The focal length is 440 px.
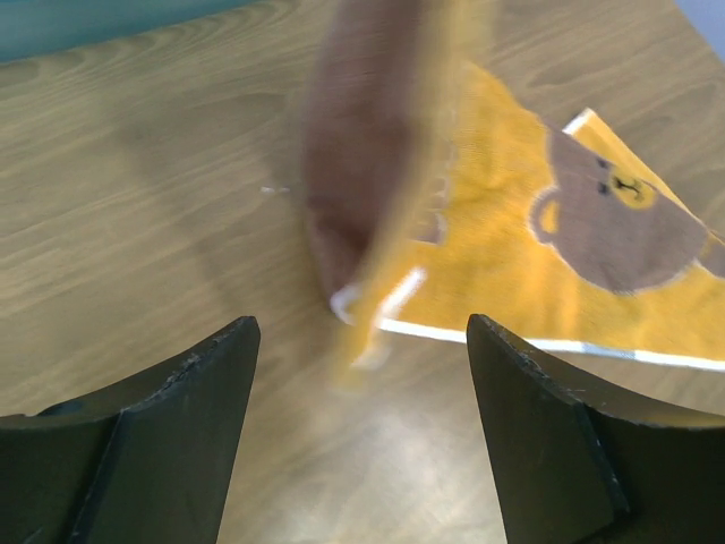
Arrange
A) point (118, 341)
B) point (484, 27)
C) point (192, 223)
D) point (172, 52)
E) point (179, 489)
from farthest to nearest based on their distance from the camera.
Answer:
point (484, 27), point (172, 52), point (192, 223), point (118, 341), point (179, 489)

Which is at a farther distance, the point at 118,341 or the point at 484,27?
the point at 484,27

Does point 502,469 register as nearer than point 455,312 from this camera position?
Yes

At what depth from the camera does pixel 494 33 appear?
367mm

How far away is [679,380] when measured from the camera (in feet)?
0.987

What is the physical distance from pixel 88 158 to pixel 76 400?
201 millimetres

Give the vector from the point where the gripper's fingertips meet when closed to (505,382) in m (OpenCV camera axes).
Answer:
(0.038, 0.011, -0.039)

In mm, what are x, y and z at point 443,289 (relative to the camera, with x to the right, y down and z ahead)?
(48, 13, 267)

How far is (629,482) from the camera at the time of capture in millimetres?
59

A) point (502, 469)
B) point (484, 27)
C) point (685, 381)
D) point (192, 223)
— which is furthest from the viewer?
point (484, 27)

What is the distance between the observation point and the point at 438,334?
0.853ft

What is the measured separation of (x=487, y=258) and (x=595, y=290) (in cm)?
8.6

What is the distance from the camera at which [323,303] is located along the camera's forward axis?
0.248 meters

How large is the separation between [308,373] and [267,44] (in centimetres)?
21.7

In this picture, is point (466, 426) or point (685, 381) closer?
point (466, 426)

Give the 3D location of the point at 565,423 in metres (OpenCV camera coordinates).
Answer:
(0.036, 0.028, 0.078)

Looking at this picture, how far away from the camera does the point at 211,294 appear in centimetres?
23.2

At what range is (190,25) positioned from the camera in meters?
0.283

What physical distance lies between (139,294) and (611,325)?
289mm

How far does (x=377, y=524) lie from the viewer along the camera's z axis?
217 mm

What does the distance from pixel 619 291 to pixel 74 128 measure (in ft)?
1.159

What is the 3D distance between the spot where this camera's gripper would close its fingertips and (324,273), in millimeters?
107

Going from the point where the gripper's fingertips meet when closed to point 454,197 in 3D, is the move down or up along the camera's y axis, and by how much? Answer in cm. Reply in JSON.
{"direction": "up", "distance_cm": 6.2}

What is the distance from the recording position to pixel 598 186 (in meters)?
0.300

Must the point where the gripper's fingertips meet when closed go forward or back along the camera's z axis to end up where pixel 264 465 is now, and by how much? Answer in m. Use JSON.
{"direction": "forward", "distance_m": 0.062}

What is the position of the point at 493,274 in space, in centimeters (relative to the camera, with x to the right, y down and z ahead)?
(8.1, 0.4, 27.5)

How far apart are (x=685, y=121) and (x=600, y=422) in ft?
1.489
